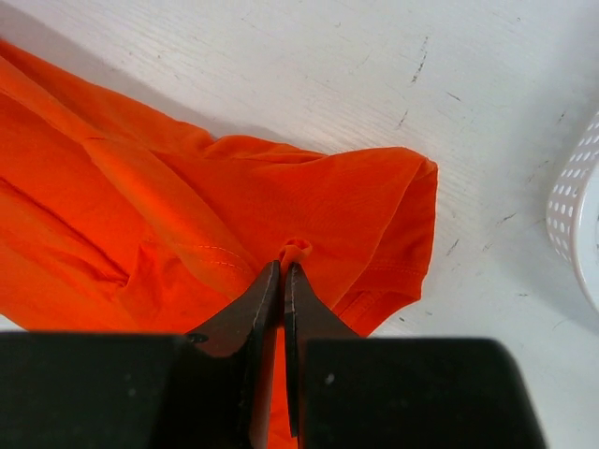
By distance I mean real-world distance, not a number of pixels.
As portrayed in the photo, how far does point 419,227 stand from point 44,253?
1.065 ft

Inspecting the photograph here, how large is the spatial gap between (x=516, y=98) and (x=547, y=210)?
83mm

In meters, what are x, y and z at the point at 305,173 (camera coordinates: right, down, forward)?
(0.004, -0.041, 0.265)

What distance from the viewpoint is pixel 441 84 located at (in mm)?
267

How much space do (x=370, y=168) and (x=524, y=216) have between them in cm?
12.3

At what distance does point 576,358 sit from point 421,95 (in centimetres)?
23.2

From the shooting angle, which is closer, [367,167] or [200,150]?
[367,167]

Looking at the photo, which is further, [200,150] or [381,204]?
[200,150]

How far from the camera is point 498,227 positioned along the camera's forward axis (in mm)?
273

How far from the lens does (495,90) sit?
26.2cm

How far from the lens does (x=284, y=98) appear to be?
0.28m

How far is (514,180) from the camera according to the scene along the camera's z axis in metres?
0.27

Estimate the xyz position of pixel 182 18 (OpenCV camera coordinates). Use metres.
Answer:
(-0.093, -0.168, 0.287)

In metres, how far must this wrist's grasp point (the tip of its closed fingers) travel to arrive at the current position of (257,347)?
0.08

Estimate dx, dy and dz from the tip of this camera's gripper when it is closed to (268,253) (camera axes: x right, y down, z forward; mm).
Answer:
(-17, 0, 116)

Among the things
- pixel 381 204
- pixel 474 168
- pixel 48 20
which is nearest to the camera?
pixel 381 204

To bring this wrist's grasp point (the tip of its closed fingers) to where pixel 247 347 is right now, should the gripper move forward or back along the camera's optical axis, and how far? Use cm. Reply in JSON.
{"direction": "back", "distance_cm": 8.2}

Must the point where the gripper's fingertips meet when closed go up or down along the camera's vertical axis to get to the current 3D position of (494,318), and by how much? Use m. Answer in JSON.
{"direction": "down", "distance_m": 0.052}

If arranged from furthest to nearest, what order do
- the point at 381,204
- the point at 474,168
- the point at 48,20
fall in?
the point at 48,20 → the point at 474,168 → the point at 381,204

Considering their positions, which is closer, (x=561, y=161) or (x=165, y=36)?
(x=561, y=161)

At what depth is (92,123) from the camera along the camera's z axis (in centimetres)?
29.3

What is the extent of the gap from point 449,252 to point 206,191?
7.52 inches

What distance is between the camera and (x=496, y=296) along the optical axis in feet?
0.92

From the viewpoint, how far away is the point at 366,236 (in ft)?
0.82

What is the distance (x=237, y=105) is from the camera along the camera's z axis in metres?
0.29

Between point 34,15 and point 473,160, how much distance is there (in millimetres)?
374

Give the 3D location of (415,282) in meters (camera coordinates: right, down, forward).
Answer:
(0.085, 0.039, 0.271)
